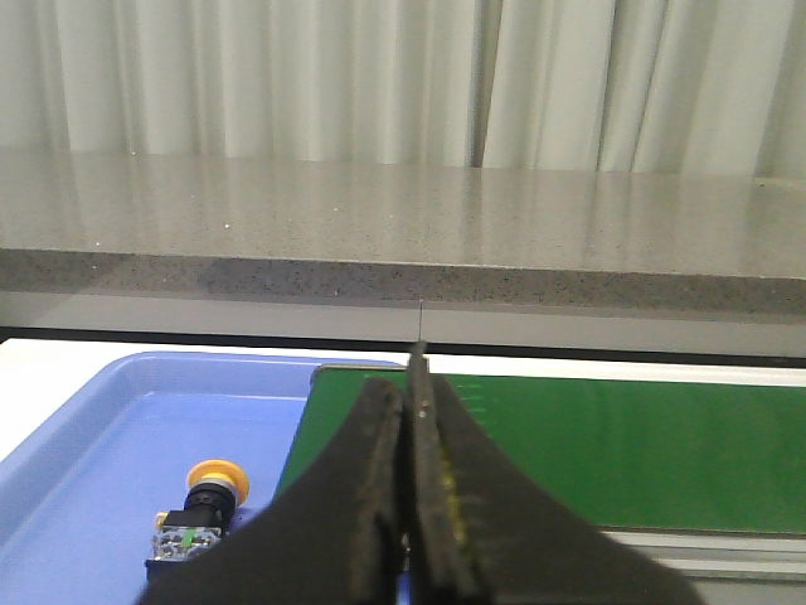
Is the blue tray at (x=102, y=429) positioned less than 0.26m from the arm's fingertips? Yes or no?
no
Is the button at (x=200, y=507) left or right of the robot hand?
left
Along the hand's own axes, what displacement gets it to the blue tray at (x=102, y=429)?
left 0.212m / down 0.188m / forward 0.289m
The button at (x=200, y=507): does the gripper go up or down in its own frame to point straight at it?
down
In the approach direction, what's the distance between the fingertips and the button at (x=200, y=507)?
0.184m
